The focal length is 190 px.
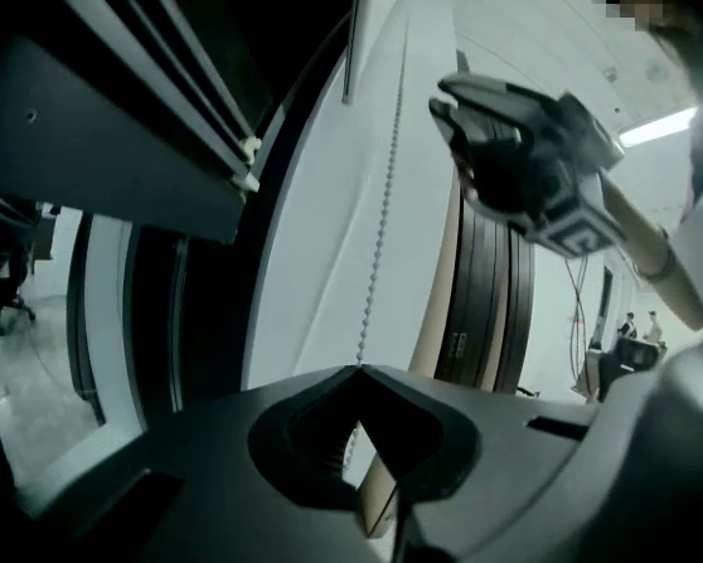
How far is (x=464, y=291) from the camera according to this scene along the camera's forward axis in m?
0.394

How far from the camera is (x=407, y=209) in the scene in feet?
0.904

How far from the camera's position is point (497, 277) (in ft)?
1.597

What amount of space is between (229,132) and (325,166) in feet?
0.491

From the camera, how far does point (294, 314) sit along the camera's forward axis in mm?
264

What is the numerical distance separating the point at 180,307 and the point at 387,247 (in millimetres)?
337

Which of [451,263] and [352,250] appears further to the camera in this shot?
[451,263]

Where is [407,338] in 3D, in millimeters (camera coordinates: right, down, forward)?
(89, 91, 291)

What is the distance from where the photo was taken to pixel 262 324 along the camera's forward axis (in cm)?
26.0

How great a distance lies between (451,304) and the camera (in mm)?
377

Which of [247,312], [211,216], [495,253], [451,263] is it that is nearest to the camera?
[211,216]

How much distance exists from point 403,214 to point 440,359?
31.2 centimetres

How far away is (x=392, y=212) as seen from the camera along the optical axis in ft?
0.892

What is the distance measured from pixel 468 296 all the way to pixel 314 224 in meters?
0.374

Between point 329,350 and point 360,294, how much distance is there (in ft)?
0.316

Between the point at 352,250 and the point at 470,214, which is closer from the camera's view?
the point at 352,250

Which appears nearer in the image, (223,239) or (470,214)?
(223,239)

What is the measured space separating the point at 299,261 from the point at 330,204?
3.69 inches

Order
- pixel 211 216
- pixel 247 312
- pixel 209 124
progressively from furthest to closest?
pixel 247 312 > pixel 211 216 > pixel 209 124

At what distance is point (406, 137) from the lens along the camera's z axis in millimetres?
266

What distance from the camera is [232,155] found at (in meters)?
0.148

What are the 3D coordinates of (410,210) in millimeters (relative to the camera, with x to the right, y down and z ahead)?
(91, -110, 276)

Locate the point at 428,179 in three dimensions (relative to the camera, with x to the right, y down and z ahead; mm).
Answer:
(129, -168, 276)
